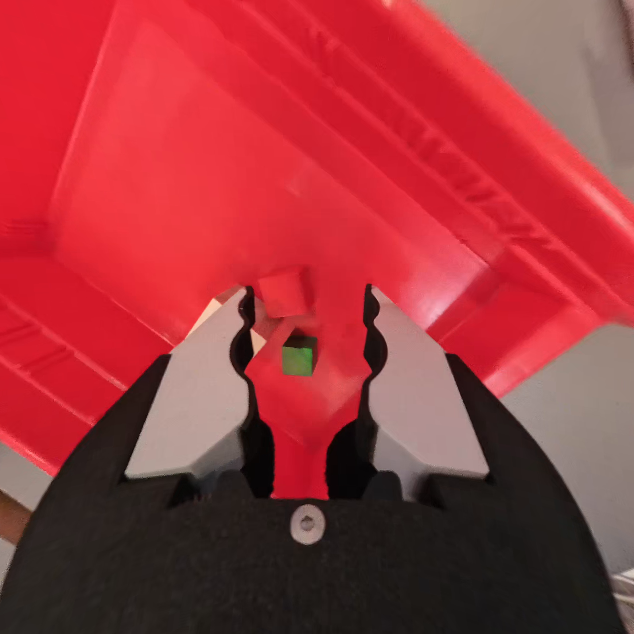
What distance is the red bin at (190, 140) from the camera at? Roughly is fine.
18 centimetres
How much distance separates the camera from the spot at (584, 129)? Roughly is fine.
15 centimetres
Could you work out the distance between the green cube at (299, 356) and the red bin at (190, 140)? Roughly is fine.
15 centimetres
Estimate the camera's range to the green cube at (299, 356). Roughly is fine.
19 centimetres
